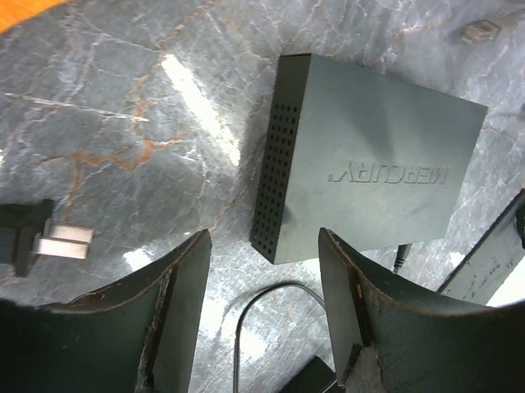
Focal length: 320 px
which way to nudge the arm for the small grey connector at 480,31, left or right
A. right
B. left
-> A.
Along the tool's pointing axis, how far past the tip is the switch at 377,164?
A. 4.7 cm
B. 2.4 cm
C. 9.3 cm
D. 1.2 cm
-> A.
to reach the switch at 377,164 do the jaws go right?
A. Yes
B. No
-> A.
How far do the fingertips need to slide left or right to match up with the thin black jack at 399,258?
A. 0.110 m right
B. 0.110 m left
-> A.
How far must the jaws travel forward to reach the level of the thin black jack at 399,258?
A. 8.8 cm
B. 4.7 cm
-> B.
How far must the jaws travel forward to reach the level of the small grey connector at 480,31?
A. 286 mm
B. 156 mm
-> B.
